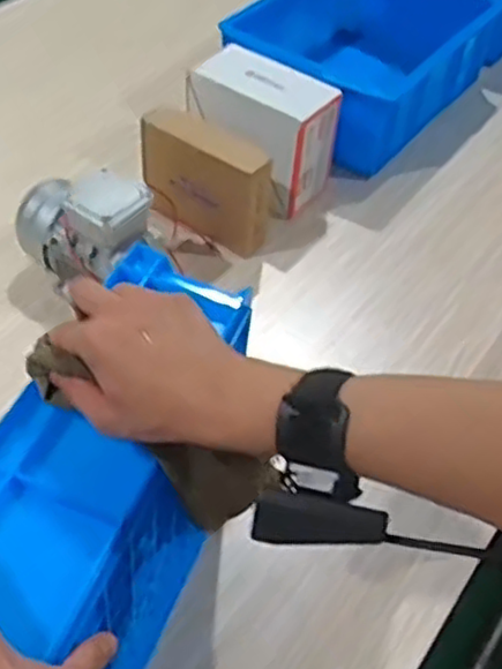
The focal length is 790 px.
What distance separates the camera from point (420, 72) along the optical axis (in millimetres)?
1151

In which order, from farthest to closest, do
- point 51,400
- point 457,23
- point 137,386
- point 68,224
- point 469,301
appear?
point 457,23, point 469,301, point 68,224, point 51,400, point 137,386

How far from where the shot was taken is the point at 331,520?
410 mm

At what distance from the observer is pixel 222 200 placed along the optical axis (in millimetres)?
1013

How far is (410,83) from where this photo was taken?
114.1 centimetres

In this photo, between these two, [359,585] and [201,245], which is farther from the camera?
[201,245]

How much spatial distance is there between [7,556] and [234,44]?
86.2 centimetres

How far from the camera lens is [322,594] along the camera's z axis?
0.719 m

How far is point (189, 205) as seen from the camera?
1.039 metres

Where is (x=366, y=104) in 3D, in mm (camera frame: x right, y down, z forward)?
(158, -316, 1081)

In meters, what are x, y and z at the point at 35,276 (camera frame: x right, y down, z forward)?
(-0.269, -0.073, 0.981)

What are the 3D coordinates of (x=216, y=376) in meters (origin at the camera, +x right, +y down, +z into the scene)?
(-0.019, 0.023, 0.434)

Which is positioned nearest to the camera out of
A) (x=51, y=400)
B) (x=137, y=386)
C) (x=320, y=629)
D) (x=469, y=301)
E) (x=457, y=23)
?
(x=137, y=386)

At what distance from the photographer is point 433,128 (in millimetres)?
1296

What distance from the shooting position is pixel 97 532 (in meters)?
0.455

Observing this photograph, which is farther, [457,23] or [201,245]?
[457,23]

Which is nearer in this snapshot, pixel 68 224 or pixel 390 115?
pixel 68 224

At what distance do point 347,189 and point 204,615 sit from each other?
67.9cm

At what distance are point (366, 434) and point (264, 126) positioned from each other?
733 millimetres

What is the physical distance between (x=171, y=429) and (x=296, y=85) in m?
0.712

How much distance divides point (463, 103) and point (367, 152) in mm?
273

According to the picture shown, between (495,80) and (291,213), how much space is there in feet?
1.675

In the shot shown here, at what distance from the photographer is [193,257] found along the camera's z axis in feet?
3.500
